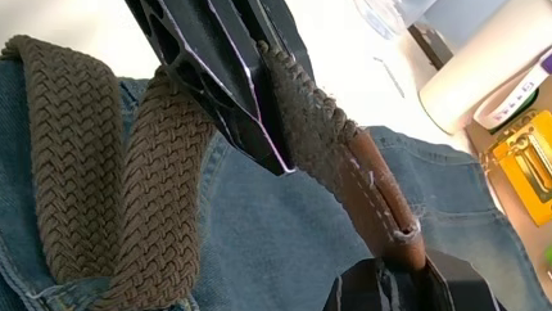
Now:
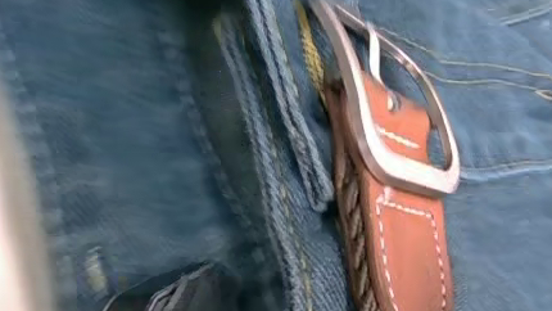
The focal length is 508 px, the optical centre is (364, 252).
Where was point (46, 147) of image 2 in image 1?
out of view
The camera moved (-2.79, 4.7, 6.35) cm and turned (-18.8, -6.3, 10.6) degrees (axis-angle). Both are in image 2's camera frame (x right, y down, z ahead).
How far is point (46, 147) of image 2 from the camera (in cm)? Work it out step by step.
Same point in image 1: out of view, so can't triangulate
Depth by eye ~ 9.3 cm
